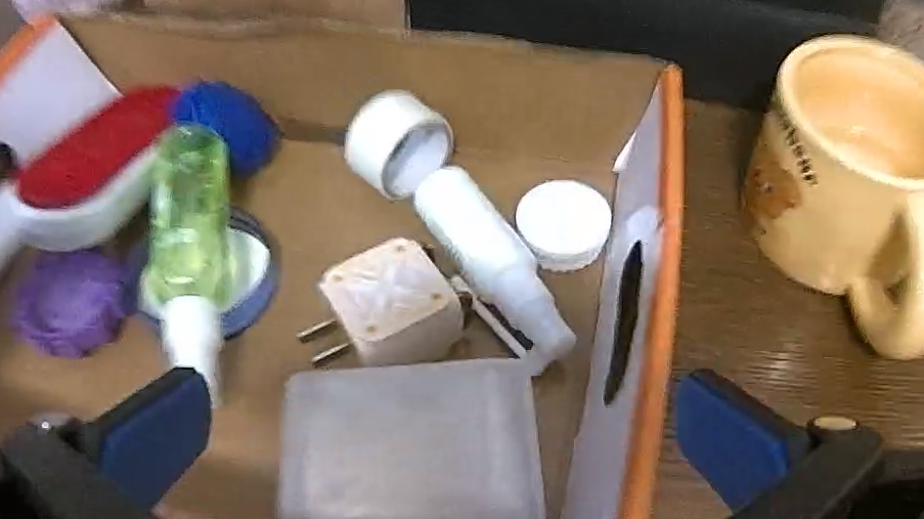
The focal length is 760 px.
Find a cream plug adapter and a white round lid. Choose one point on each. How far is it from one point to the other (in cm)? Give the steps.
Cream plug adapter: pixel (388, 304), depth ≈ 28.5 cm
White round lid: pixel (564, 224), depth ≈ 33.0 cm
Difference in the image plane ≈ 7.8 cm
Depth difference = 33.0 − 28.5 = 4.5 cm
Total distance = √(difference in the image plane² + depth difference²) = √(7.8² + 4.5²) = 9.0 cm
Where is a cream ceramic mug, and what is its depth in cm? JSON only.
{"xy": [869, 176], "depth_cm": 26.4}
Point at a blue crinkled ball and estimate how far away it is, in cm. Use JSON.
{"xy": [229, 120], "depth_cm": 36.1}
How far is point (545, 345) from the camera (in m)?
0.29
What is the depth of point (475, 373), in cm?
25.3
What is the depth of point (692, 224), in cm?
35.0
